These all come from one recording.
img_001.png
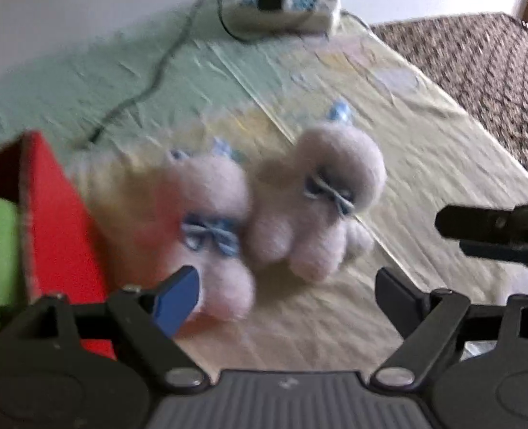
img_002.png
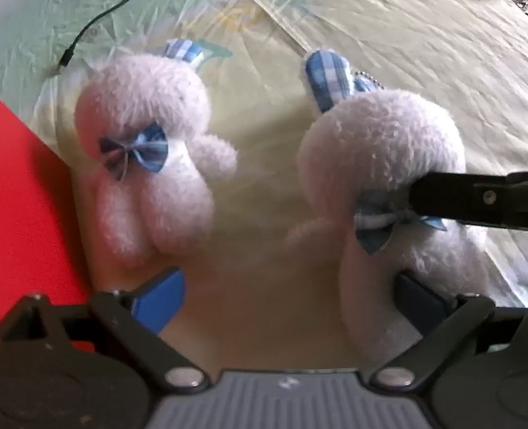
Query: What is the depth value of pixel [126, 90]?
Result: around 0.163 m
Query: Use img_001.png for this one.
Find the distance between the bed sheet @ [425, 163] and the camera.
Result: around 0.315 m
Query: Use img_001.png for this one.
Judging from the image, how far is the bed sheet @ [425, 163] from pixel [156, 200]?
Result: around 0.243 m
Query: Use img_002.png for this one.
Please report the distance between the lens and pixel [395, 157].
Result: around 0.130 m
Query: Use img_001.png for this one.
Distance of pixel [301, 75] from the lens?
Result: around 0.400 m
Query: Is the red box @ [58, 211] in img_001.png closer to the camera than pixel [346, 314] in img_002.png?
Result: no
